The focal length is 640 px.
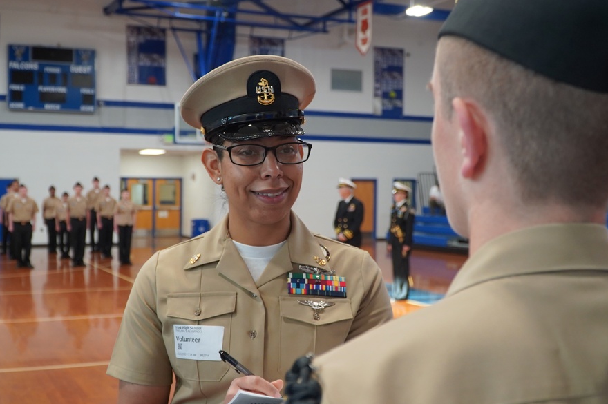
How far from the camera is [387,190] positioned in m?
19.8

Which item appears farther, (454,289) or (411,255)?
(411,255)

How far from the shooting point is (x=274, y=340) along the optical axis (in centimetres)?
169

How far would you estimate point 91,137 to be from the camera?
659 inches

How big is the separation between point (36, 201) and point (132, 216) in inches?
158

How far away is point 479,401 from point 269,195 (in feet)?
4.05

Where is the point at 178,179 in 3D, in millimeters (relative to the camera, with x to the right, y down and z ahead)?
(-3884, -684, 19946)

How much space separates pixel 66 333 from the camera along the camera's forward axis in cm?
663

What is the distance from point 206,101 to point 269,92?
0.18 m

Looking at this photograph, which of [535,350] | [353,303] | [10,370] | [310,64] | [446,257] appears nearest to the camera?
[535,350]

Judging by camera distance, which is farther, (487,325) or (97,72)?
(97,72)

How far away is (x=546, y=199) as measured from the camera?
2.25 feet

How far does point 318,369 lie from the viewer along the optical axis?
62cm

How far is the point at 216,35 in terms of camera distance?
16.5 metres

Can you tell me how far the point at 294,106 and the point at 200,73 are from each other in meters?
15.9

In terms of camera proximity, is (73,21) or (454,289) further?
(73,21)

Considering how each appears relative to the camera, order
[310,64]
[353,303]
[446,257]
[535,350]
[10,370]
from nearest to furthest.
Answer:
[535,350]
[353,303]
[10,370]
[446,257]
[310,64]

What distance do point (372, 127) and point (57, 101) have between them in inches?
351

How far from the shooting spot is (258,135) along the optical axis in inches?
68.1

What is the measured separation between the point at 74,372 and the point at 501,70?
17.4 ft

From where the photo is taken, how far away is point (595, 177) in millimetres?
689

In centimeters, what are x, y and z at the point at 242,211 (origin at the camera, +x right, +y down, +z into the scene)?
(-17, 3, 182)

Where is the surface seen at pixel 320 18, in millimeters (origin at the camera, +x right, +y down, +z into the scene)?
(432, -4688, 16446)
